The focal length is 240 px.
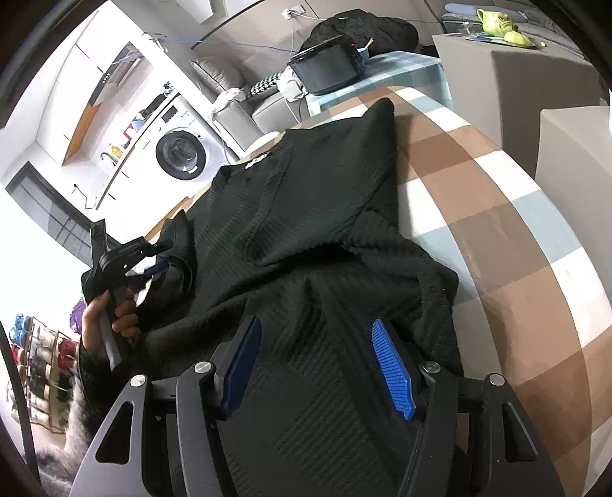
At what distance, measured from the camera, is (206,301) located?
0.257m

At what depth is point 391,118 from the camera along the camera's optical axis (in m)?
0.250

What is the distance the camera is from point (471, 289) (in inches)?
5.32

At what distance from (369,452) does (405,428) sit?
28mm

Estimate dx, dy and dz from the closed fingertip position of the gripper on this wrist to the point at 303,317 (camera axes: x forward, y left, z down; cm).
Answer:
(4.1, 0.9, 0.4)

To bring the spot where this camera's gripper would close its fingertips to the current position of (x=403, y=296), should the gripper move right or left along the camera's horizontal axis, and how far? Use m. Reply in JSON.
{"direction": "right", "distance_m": 0.057}

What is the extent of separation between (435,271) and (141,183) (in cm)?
256.3

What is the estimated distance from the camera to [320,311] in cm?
16.9

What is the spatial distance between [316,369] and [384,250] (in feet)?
0.320

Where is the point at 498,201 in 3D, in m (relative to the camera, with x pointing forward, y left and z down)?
(0.150, -0.157, -0.053)

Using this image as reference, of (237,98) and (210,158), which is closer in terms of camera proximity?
(237,98)

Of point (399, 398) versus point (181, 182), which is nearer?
point (399, 398)

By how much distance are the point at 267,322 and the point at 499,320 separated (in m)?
0.178

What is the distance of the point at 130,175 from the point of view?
165.3 cm

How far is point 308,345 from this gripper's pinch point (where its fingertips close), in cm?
4.3

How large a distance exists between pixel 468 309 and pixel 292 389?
138 millimetres

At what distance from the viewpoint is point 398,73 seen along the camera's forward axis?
0.610 meters

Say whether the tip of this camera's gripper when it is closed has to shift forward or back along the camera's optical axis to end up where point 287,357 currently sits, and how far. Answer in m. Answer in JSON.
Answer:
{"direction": "forward", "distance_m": 0.040}

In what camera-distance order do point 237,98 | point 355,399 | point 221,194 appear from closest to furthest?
point 355,399 → point 221,194 → point 237,98

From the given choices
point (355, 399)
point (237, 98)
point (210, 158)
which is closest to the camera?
point (355, 399)

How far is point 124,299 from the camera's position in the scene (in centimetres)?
24.1

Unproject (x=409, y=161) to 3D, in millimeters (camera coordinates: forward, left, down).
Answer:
(225, -104, -112)

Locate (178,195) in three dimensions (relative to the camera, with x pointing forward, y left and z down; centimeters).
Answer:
(198.1, 135.8, -67.9)

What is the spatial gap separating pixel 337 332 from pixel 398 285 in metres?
0.052

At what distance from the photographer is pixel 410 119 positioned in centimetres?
26.6

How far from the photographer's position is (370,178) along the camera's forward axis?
0.690 feet
